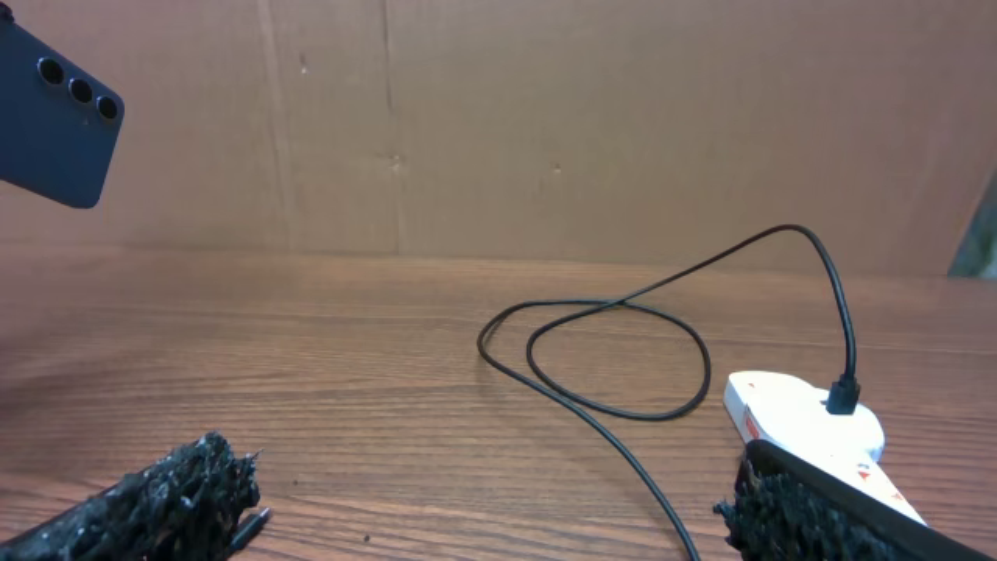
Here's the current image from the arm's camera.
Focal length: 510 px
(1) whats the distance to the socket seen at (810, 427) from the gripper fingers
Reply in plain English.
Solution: Straight-line range from the fingertips to the socket seen at (810, 427): 0.299 meters.
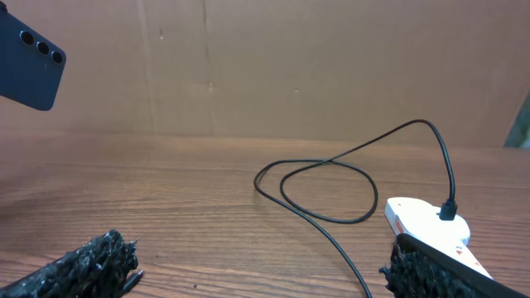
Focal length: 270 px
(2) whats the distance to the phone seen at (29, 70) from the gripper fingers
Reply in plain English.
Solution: Straight-line range from the fingertips to the phone seen at (29, 70): 0.321 meters.
